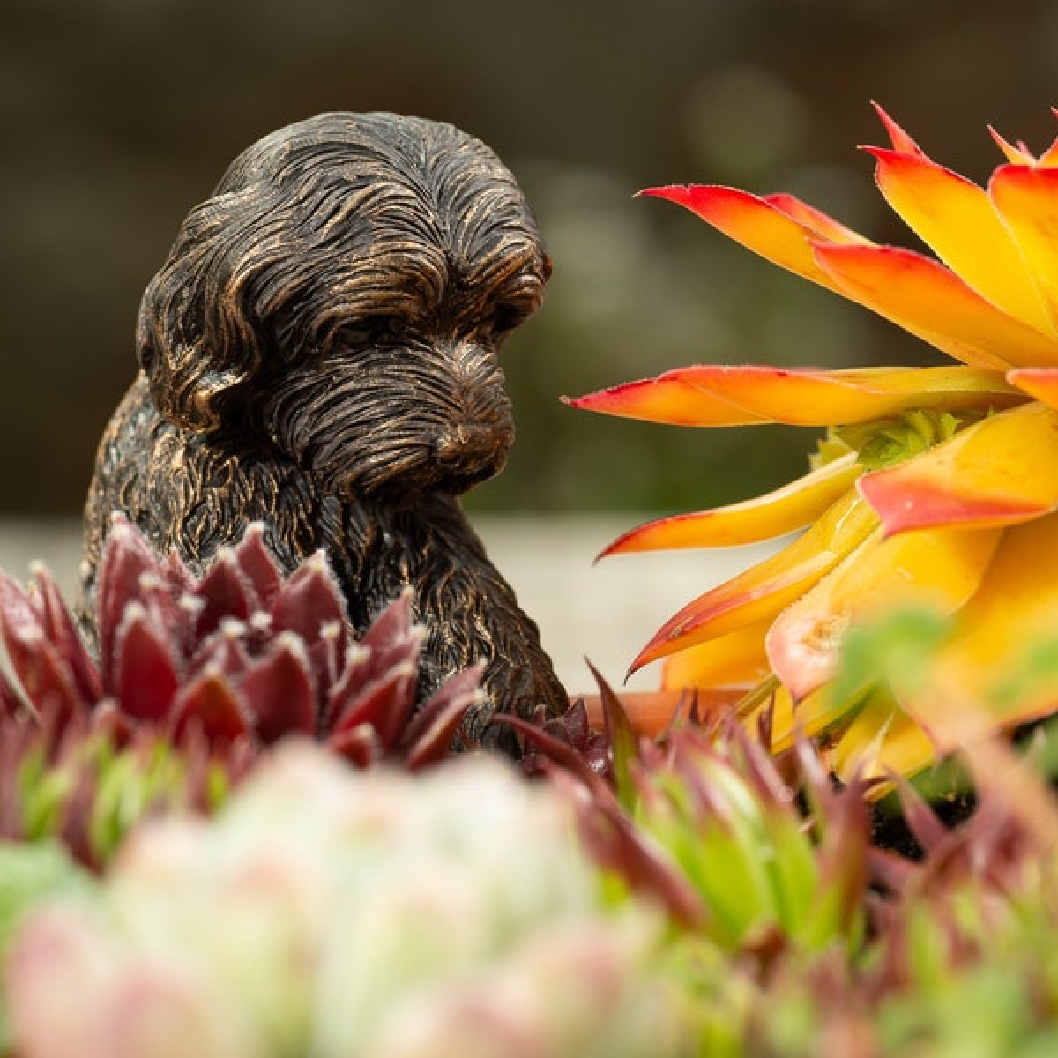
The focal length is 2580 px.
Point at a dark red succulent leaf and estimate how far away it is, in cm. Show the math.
Location: (120, 581)
Opposite edges: (101, 670), (133, 526)
Size in the image = sqrt((133 - 101)**2 + (670 - 526)**2) = 148 px
Real size ~ 1.7 cm
Distance from the camera = focal length * real size / size in the image = 2580 * 1.7 / 148 = 29.6 cm
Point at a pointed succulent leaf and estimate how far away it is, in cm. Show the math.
Location: (933, 305)
Opposite edges: (815, 247), (1055, 362)
Size in the image = sqrt((1055 - 815)**2 + (362 - 247)**2) = 266 px
Real size ~ 3.4 cm
Distance from the camera = focal length * real size / size in the image = 2580 * 3.4 / 266 = 33.0 cm
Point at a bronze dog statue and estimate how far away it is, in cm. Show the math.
Location: (342, 383)
Opposite edges: (311, 119), (464, 732)
Size in the image = sqrt((464 - 311)**2 + (732 - 119)**2) = 632 px
Real size ~ 8.3 cm
Distance from the camera = focal length * real size / size in the image = 2580 * 8.3 / 632 = 33.9 cm
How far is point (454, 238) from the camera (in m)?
0.337
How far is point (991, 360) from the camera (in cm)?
33.8
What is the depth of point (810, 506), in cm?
35.3
